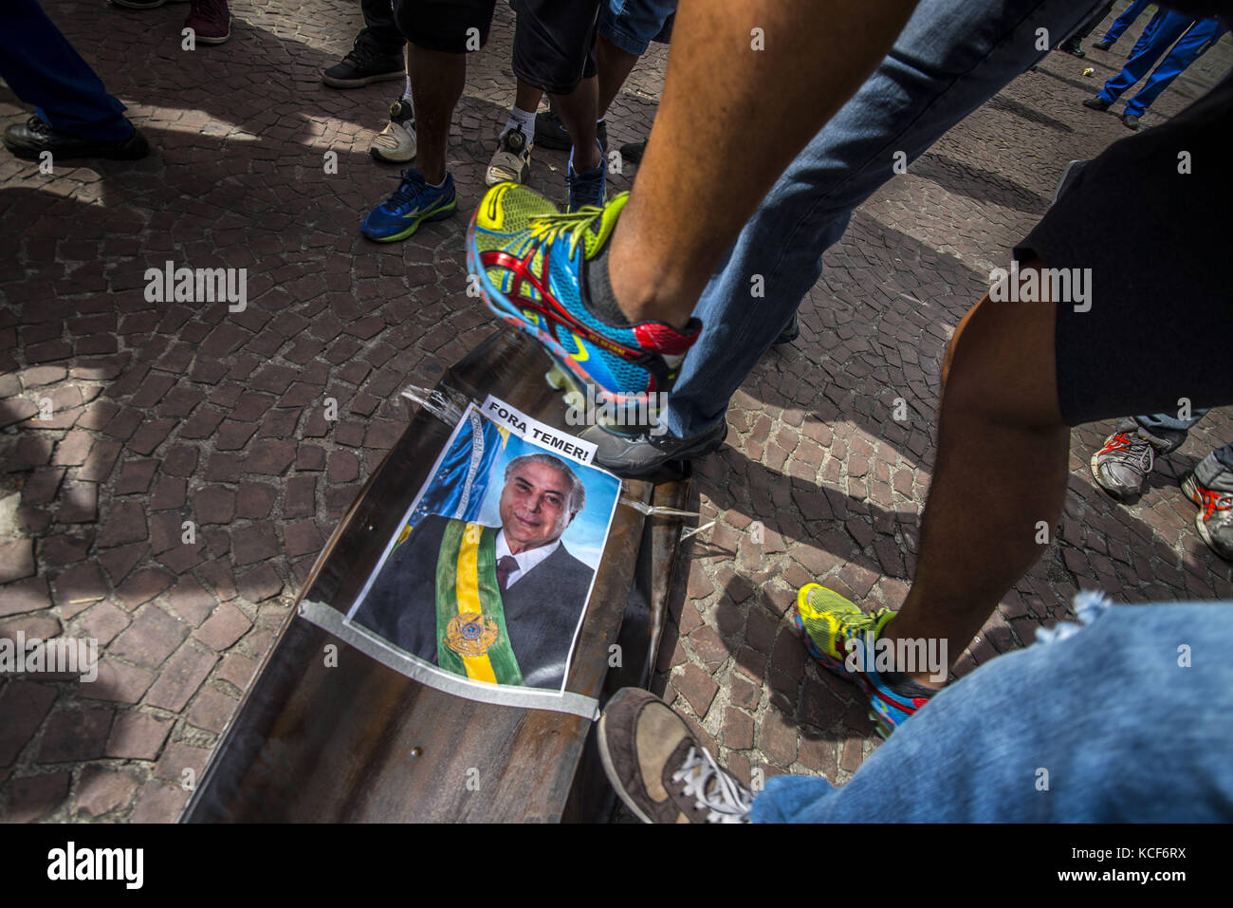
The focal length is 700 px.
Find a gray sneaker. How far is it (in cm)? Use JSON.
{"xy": [665, 765], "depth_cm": 65.5}
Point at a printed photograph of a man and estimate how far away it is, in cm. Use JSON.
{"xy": [492, 579], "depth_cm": 78.8}
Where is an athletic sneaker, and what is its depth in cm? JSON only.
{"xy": [559, 294], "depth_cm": 56.3}
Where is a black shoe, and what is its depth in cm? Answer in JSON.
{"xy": [649, 449], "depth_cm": 90.3}
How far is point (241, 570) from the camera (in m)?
0.76
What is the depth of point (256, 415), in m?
0.89
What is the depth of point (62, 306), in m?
0.92
